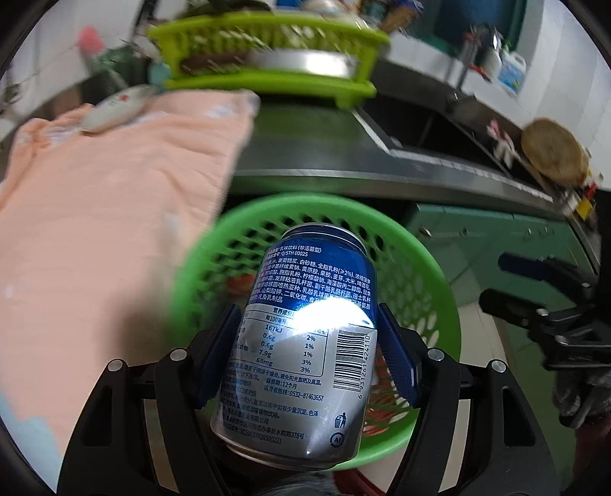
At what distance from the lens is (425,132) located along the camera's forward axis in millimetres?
707

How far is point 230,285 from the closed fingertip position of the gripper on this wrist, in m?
0.14

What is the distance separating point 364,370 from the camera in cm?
8.3

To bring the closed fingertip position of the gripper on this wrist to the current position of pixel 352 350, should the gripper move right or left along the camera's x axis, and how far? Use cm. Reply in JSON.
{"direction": "right", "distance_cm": 1.8}

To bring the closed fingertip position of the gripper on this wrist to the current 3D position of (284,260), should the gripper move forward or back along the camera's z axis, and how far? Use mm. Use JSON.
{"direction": "back", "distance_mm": 25}

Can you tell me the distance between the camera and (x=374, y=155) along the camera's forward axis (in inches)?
11.99

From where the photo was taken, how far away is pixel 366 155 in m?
0.30

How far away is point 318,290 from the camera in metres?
0.10

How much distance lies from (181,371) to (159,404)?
0.02 meters

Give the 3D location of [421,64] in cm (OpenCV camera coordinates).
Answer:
(38.5, -61.7, 54.6)

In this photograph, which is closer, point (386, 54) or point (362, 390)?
point (362, 390)

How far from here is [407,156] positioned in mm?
320

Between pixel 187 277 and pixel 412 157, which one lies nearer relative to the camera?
pixel 187 277

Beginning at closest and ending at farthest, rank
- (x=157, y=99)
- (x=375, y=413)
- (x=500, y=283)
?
(x=375, y=413) < (x=157, y=99) < (x=500, y=283)

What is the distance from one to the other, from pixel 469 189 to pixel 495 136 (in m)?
0.73

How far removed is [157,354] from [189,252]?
0.10 m

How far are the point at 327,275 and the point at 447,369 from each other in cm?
6.2

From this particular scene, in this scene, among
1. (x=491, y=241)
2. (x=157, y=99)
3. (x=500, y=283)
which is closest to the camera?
(x=157, y=99)

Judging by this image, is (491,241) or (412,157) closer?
(412,157)

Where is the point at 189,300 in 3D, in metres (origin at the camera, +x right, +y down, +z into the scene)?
(-0.104, 0.047, 0.186)

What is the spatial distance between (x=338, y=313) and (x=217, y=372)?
0.05m

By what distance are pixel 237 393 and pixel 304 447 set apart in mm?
31

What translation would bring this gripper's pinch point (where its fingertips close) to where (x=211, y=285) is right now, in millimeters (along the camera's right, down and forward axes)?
(-100, 5, 97)

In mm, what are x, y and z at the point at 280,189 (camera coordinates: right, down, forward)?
(-31, -65, 262)

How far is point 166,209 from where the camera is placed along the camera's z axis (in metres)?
0.19

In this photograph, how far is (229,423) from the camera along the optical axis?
6.5 cm

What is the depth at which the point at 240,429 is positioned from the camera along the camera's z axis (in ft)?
0.20
